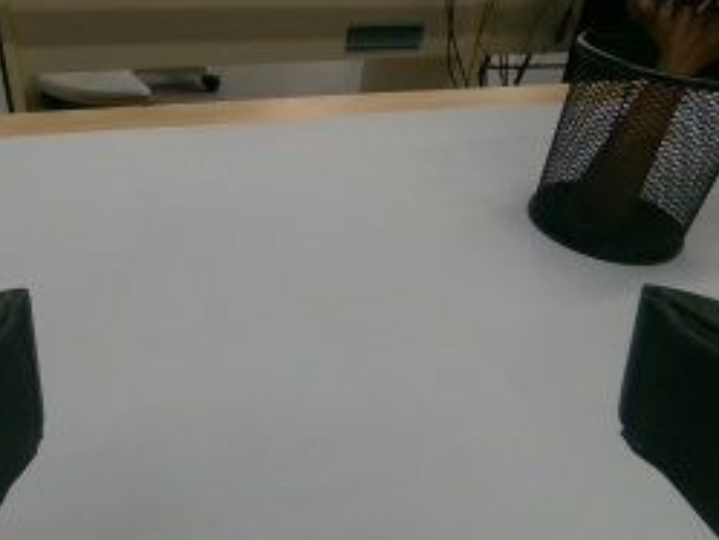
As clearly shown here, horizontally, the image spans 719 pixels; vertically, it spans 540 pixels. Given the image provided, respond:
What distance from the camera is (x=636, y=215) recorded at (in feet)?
1.113

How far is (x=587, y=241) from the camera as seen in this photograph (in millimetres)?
352

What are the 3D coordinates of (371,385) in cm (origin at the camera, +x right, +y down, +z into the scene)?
(0.4, 4.5, 24.7)

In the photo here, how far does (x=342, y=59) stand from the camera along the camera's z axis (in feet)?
5.236

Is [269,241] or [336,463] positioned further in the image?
[269,241]

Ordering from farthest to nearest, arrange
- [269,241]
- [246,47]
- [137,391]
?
[246,47] > [269,241] > [137,391]

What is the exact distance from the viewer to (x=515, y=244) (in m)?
0.355

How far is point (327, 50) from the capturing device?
5.144 feet

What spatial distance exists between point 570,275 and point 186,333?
7.69 inches

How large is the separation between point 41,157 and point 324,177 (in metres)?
0.175

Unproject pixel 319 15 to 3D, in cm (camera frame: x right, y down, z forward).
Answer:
(-10.0, -60.8, 150.5)

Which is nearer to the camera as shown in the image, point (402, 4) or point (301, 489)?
point (301, 489)

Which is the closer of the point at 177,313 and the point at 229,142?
the point at 177,313

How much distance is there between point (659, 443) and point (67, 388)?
19.7 centimetres

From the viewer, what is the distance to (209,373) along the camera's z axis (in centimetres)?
23.8

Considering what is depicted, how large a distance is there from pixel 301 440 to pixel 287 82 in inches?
76.14

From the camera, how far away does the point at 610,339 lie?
0.295 meters

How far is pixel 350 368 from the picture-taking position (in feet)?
0.832

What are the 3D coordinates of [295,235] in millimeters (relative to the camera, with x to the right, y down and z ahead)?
(-34, -18, 329)

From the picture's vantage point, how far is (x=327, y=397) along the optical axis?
0.783 feet

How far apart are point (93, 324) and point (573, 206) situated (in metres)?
0.250

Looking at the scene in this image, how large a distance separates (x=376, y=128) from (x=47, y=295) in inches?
10.93

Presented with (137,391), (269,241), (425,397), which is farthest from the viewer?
(269,241)
